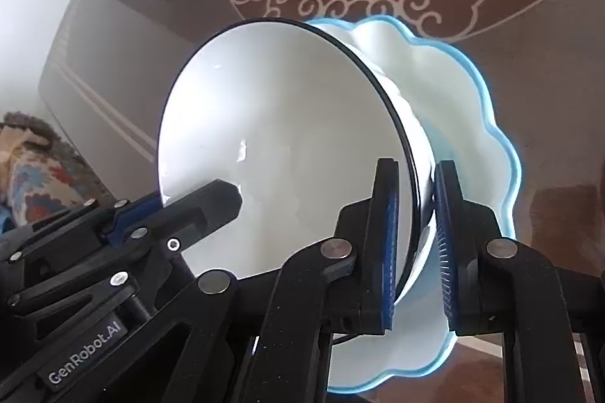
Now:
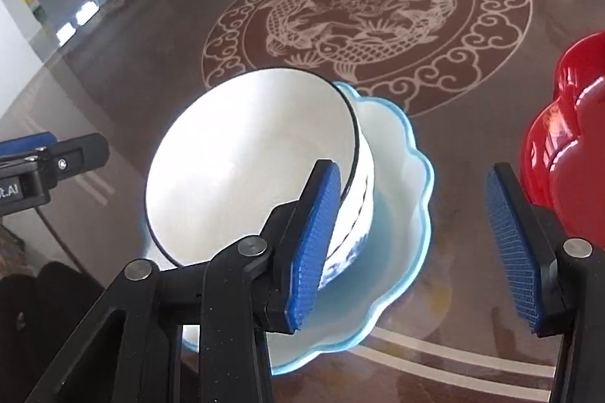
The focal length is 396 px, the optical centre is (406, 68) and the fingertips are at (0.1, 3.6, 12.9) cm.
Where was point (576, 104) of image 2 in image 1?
out of view
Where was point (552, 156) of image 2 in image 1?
out of view
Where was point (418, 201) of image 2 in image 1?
[504, 193]
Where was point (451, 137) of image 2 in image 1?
[536, 61]
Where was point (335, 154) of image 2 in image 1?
[391, 150]
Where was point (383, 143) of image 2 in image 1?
[453, 93]
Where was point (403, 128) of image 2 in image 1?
[476, 89]
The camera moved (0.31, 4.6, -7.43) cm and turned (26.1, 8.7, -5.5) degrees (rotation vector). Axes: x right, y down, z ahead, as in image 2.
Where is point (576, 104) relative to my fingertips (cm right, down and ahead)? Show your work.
Same point in image 1: out of view, so can't triangulate
Depth by eye ≈ 22.2 cm
Right of the camera ≈ 10.2 cm
Down from the camera ≈ 2.1 cm
Offset = (right, down, depth) − fingertips = (10.2, 2.1, 22.2) − (0.1, 3.6, 12.9) = (10.1, -1.5, 9.3) cm
Is that point where the fingertips would close? no
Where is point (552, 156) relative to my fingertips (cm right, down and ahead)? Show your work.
Same point in image 1: out of view, so can't triangulate
Depth by eye ≈ 20.0 cm
Right of the camera ≈ 7.8 cm
Down from the camera ≈ 4.7 cm
Offset = (right, down, depth) − fingertips = (7.8, 4.7, 20.0) − (0.1, 3.6, 12.9) = (7.7, 1.1, 7.1) cm
Is that point where the fingertips would close? no
